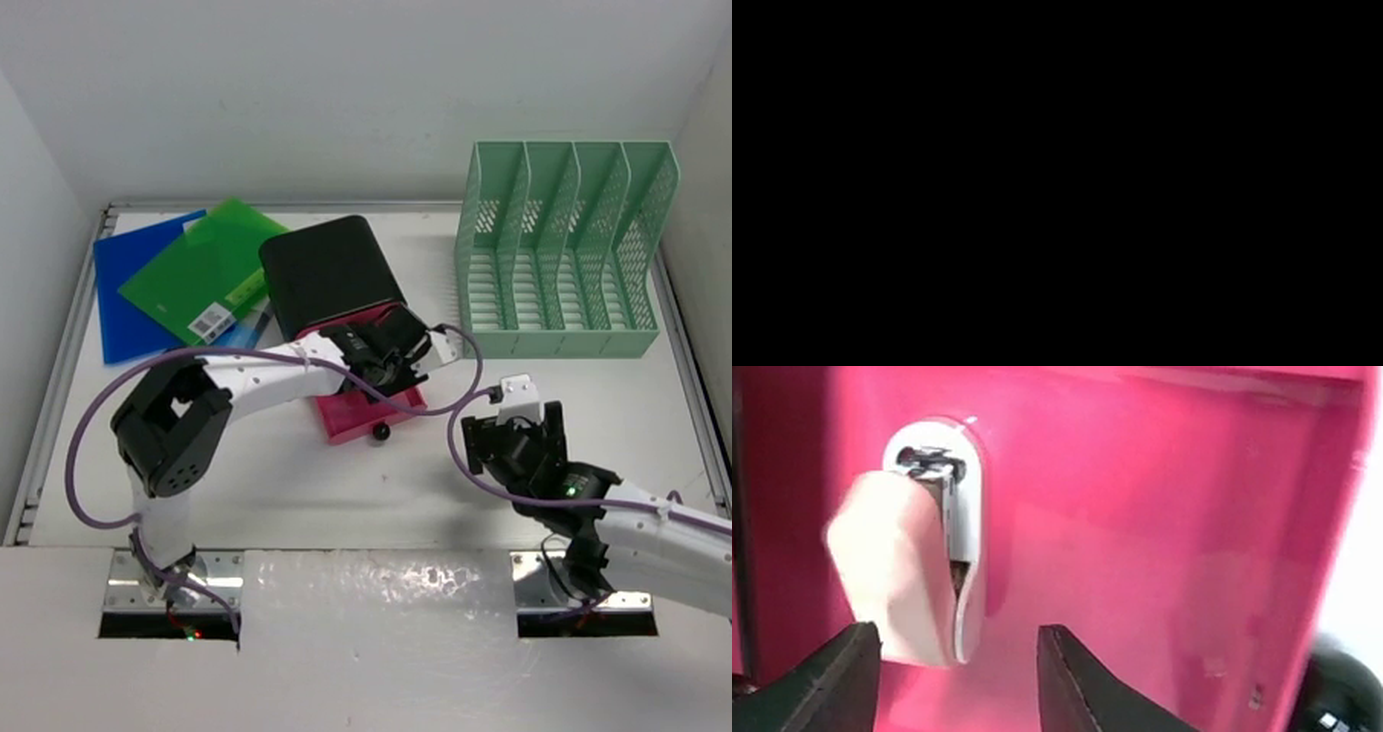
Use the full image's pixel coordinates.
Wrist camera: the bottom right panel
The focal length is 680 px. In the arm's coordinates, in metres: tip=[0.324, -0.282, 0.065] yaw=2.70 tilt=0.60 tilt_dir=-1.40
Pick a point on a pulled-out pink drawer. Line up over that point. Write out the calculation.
Pulled-out pink drawer: at (1169, 467)
Where the gripper would land: (1032, 549)
Gap right in the image ≈ 0.036 m
Gap up in the image ≈ 0.028 m
Image right, in the arm's axes = (cos(yaw), sin(yaw)) = (cos(2.70), sin(2.70)) = (-0.904, 0.427)
Image up, in the arm's axes = (-sin(yaw), cos(yaw)) = (-0.427, -0.904)
Move = gap right × image right + gap up × image up = 0.036 × (-0.904, 0.427) + 0.028 × (-0.427, -0.904) = (-0.044, -0.010) m
New position = tip + move = (0.324, -0.282) + (-0.044, -0.010) = (0.280, -0.292) m
Distance to move = √((-0.044)² + (-0.010)²) = 0.045 m
Lined up before moving (within 0.02 m)? 0.045 ≥ 0.02, so no
